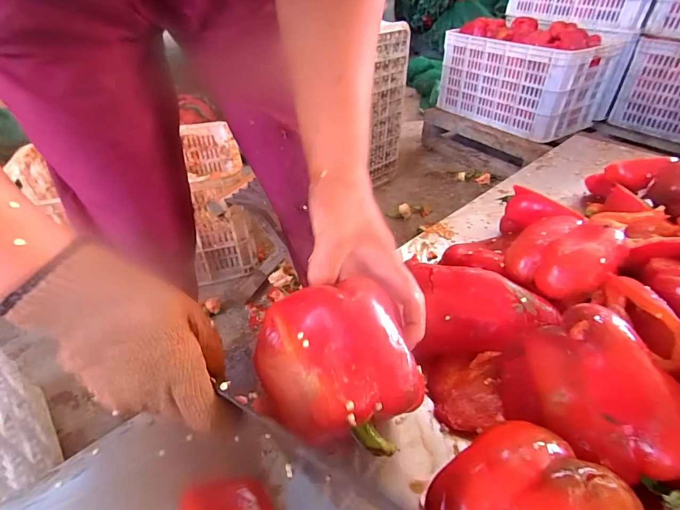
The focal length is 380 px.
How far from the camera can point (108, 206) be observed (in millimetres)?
393

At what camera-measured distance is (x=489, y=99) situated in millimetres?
1444

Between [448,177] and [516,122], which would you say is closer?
[516,122]

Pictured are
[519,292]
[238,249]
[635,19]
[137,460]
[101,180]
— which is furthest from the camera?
[635,19]

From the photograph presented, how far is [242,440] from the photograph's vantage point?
297mm

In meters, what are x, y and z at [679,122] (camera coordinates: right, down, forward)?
(1.147, -0.450, 1.271)

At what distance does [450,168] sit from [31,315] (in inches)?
60.72

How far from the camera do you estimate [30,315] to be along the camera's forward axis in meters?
0.221

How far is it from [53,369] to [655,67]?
2019 mm

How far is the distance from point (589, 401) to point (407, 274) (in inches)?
5.59

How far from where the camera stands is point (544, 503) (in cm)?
17.8

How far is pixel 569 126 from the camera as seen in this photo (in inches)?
55.08

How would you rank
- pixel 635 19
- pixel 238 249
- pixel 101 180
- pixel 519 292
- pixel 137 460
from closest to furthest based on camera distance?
pixel 137 460
pixel 519 292
pixel 101 180
pixel 238 249
pixel 635 19

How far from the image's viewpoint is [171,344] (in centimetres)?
22.3

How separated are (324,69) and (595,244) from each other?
0.283 meters

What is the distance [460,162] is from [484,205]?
109.4 cm

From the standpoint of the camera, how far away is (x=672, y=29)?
1255mm

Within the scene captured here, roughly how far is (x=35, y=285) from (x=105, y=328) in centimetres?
4.5

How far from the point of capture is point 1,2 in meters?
0.299

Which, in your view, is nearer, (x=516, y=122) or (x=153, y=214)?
(x=153, y=214)

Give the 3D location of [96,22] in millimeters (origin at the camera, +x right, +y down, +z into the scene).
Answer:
(-214, -204, 330)

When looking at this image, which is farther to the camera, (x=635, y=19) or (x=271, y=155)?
(x=635, y=19)

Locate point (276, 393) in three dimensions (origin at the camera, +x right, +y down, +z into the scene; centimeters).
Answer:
(-4.5, 9.7, 26.5)
